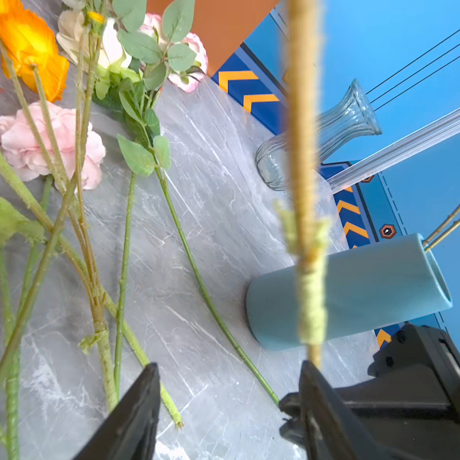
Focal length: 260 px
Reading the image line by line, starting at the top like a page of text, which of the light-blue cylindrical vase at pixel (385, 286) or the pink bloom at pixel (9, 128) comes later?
The light-blue cylindrical vase

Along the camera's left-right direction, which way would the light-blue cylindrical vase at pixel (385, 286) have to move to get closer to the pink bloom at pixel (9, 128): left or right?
Left

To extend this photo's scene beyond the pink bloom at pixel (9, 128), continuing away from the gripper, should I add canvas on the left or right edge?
Left

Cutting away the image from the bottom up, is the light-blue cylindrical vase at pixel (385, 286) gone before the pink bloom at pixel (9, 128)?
Yes

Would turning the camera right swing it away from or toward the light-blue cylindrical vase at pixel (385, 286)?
Toward

